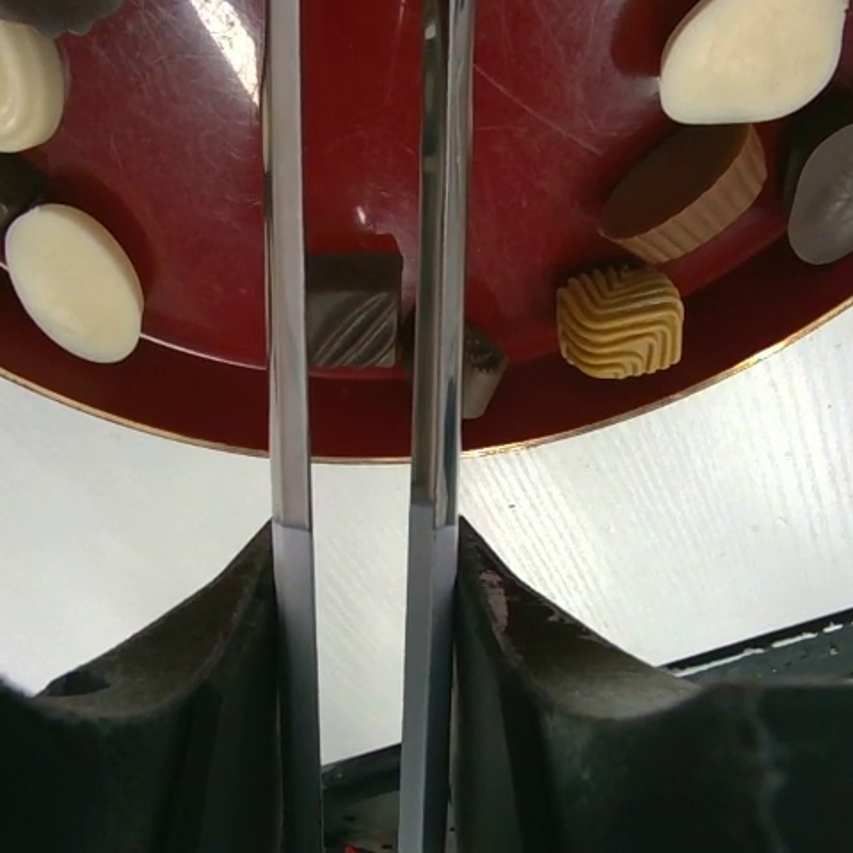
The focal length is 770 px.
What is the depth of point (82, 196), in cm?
18.0
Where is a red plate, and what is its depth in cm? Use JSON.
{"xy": [539, 107], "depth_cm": 17.0}
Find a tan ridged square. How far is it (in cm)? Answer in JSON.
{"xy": [621, 320], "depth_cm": 17.8}
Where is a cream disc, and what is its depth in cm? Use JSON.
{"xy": [73, 283], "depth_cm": 17.5}
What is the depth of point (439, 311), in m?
0.105
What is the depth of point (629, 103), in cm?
17.0
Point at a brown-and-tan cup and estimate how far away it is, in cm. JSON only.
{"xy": [679, 183], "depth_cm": 16.5}
